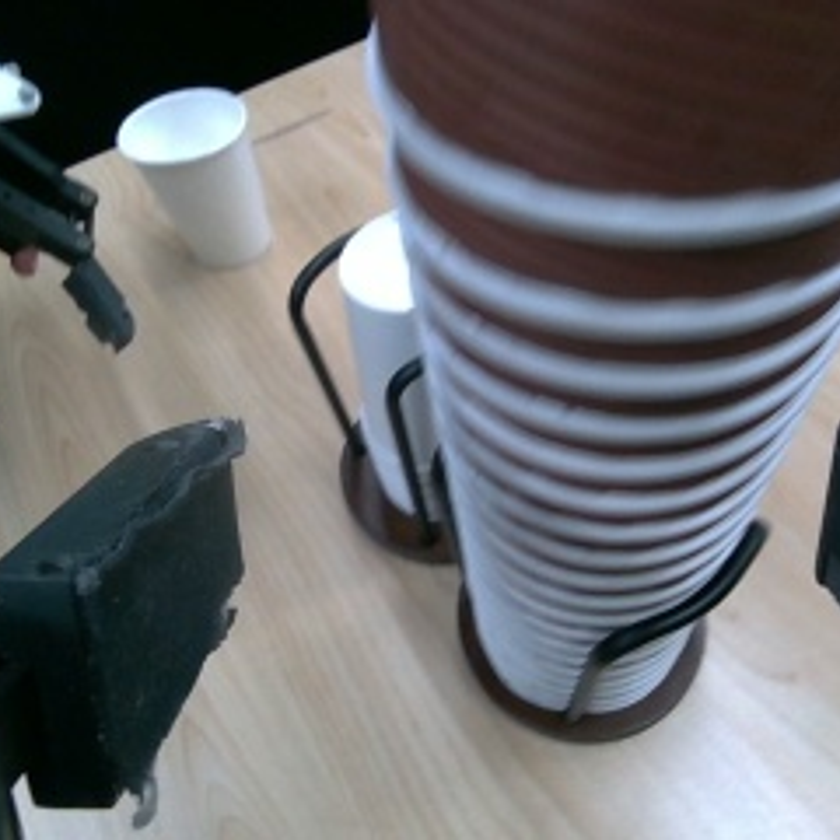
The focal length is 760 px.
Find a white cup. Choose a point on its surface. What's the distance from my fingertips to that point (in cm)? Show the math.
Where the fingertips would meet: pixel (526, 478), depth: about 11.2 cm
White cup: pixel (183, 134), depth: about 47.6 cm
Ahead = object depth - fingertip depth = 47.6 - 11.2 = 36.4 cm
Right of the fingertips: about -18.6 cm
Down from the fingertips: about -18.9 cm
Total distance = sqrt(ahead^2 + right^2 + down^2) = sqrt(36.4^2 + (-18.6)^2 + (-18.9)^2) = 45.0 cm
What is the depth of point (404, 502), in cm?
35.6
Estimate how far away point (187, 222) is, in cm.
46.9
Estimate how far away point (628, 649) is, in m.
0.230
